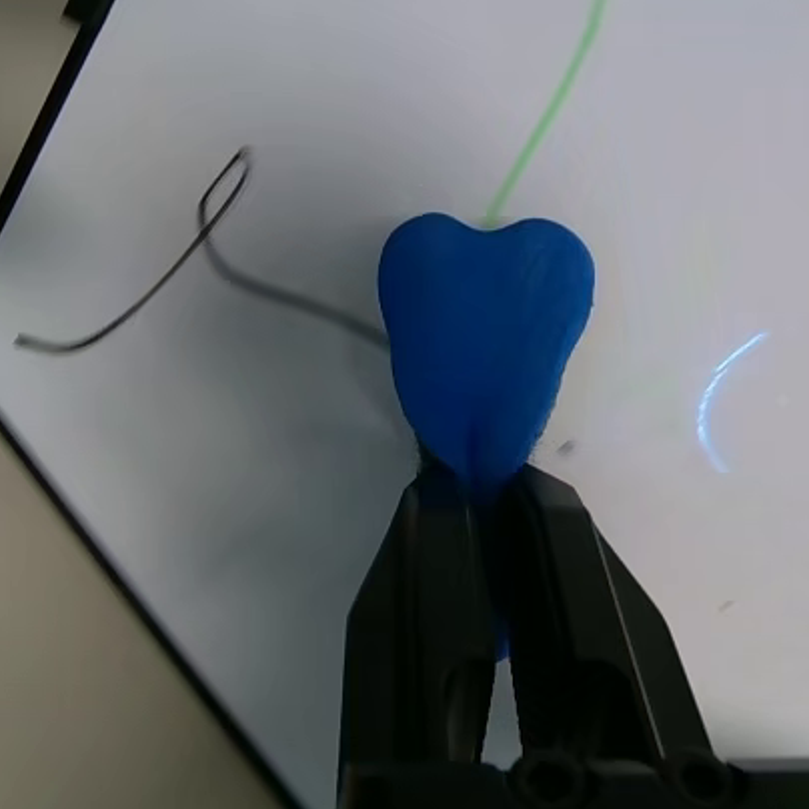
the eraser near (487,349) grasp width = 2.8 cm
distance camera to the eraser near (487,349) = 11.8 cm
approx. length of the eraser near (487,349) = 4.0 cm
